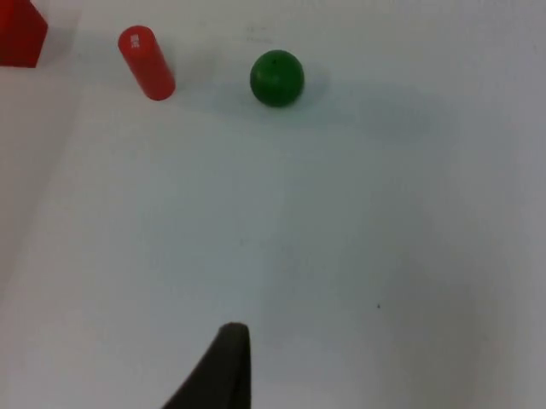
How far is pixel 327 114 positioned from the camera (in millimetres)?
431

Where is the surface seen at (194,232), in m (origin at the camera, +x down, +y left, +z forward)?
(0.010, 0.060, 0.405)

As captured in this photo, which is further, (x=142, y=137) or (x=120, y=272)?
(x=142, y=137)

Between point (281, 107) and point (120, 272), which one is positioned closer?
point (120, 272)

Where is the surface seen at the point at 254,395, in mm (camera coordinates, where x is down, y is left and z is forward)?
(121, 12, 358)

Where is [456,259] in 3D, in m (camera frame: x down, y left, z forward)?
(0.029, -0.134, 0.378)

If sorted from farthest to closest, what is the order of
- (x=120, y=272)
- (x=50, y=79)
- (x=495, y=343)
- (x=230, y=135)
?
1. (x=50, y=79)
2. (x=230, y=135)
3. (x=120, y=272)
4. (x=495, y=343)

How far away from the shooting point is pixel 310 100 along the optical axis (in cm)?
43.7

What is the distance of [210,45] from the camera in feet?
1.533

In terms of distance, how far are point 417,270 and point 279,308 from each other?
0.104 metres

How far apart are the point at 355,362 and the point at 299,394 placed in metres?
0.044

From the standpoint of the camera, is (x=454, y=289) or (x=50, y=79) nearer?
(x=454, y=289)

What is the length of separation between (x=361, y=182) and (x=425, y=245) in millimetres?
68

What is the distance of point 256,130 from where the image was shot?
0.432 meters

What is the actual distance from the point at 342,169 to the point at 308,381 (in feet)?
0.537

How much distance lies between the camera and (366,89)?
43.6 centimetres

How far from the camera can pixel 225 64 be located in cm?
45.9

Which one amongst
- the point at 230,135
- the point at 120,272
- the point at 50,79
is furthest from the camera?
the point at 50,79

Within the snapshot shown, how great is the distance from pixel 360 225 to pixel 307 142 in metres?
0.083

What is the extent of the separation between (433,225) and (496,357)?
10.0 centimetres

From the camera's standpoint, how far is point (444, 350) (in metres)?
0.356

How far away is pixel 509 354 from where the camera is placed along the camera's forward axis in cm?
35.2

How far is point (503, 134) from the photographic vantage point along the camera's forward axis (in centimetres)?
41.0
